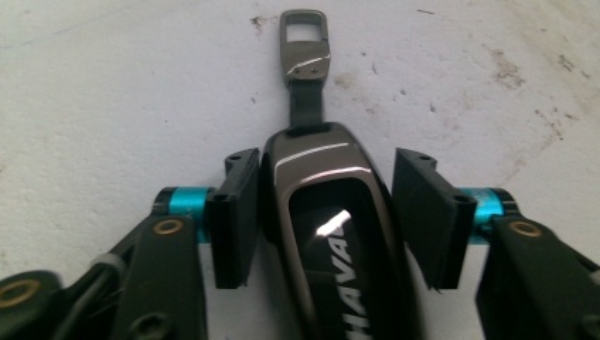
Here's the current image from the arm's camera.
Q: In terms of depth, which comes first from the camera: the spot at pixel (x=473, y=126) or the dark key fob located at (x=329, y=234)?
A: the dark key fob located at (x=329, y=234)
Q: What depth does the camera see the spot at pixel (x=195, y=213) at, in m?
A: approx. 0.075m
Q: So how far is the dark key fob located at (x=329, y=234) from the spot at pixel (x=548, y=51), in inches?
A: approx. 5.8in
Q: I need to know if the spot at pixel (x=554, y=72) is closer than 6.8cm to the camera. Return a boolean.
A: false
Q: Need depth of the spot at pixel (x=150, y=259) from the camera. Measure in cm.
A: approx. 5.6cm
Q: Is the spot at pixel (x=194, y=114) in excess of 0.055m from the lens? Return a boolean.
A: true
